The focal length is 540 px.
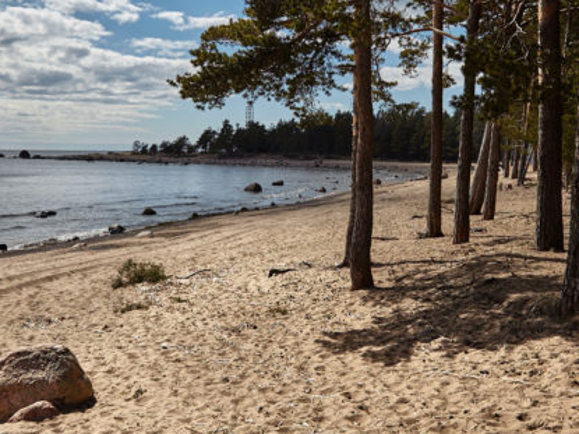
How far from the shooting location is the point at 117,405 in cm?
667

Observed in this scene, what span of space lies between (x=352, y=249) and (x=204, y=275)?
5.14 metres

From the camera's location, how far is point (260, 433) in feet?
18.2

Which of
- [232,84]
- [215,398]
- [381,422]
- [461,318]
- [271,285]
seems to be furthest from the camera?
[271,285]

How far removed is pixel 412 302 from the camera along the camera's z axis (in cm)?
987

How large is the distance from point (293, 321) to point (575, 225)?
4834mm

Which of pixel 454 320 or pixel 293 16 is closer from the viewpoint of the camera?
pixel 454 320

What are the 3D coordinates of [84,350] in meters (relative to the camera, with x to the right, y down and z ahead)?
(-3.41, 2.20, 9.13)

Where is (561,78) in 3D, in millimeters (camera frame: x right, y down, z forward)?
(5679, -2901, 11234)

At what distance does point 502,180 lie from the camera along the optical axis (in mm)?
49036

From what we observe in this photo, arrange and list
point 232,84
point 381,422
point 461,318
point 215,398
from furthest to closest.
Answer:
point 232,84 → point 461,318 → point 215,398 → point 381,422

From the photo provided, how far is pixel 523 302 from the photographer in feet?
27.4

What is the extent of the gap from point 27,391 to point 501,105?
9.38 metres

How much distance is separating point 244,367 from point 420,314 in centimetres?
314

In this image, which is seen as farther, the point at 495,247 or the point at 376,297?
the point at 495,247

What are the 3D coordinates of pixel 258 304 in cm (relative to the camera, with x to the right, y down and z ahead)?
(-63, 175, 1111)

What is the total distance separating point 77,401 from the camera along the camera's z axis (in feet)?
22.3

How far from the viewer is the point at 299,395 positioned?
21.3 feet

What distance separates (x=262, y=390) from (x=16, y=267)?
1447cm

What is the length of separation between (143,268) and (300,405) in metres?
9.64

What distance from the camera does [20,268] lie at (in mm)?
17869

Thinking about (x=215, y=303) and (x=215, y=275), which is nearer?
(x=215, y=303)

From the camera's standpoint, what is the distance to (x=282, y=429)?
18.4 ft
